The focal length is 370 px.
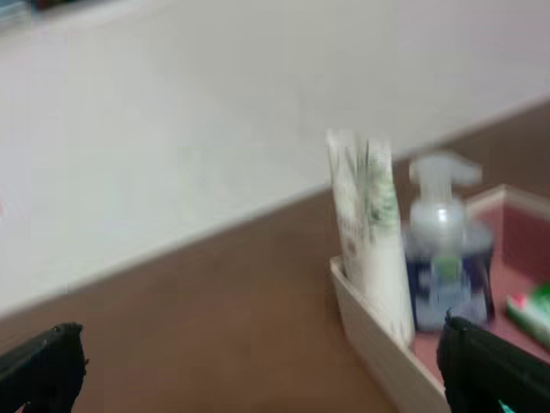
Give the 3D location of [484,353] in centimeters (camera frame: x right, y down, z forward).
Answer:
(4.3, 3.1, 7.9)

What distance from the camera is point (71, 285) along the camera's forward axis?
0.58 metres

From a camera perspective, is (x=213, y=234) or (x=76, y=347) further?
(x=213, y=234)

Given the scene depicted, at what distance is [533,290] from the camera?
1.092 ft

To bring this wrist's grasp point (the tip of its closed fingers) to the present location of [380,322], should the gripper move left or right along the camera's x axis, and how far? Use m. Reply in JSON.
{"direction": "right", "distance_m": 0.079}

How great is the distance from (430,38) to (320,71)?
0.20 metres

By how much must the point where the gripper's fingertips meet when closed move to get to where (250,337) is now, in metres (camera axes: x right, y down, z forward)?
(-0.021, 0.108, 0.305)

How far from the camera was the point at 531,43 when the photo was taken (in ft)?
2.31

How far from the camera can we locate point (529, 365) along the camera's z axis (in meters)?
0.07

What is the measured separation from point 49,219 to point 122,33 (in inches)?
11.32

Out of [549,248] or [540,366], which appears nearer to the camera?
[540,366]

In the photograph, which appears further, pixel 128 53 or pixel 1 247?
pixel 1 247

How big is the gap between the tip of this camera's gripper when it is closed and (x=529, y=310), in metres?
0.32

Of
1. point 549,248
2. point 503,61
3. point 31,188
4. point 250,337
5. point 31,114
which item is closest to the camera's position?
point 549,248

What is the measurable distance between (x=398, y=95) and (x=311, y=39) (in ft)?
0.62

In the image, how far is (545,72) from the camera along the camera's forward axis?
74.2 centimetres

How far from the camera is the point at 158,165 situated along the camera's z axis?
560mm

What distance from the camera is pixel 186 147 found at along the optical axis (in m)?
0.56

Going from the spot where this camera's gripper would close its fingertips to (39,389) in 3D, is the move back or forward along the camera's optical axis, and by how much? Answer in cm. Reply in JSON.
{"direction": "back", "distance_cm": 2.0}

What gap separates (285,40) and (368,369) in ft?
1.49

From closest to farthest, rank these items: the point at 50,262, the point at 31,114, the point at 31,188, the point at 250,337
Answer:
the point at 250,337 → the point at 31,114 → the point at 31,188 → the point at 50,262

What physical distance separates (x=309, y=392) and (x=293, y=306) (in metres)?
0.11

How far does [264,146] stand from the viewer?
1.985ft

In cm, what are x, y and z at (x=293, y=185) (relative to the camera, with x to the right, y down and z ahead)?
(3.2, -3.7, 65.0)

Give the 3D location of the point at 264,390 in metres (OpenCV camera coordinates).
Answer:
(-0.010, 0.169, 0.340)

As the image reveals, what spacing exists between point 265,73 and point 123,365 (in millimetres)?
438

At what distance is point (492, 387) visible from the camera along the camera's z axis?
77 mm
